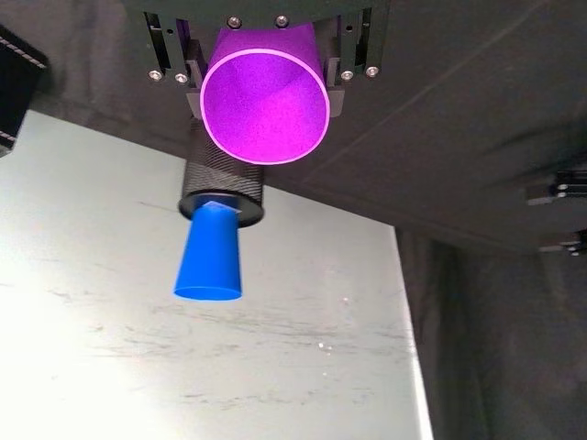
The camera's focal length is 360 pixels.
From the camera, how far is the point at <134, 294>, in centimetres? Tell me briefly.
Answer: The camera is 60.5 cm from the point at <134, 294>.
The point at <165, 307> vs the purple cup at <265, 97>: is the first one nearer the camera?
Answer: Nope
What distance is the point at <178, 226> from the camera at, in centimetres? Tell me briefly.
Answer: It's roughly 69.5 cm from the lens.
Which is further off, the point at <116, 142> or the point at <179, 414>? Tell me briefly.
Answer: The point at <116, 142> lies farther out.
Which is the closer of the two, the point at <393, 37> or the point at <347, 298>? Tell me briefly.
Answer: It looks like the point at <393, 37> is nearer.
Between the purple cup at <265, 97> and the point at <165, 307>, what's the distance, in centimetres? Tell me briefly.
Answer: It's about 54.7 cm.
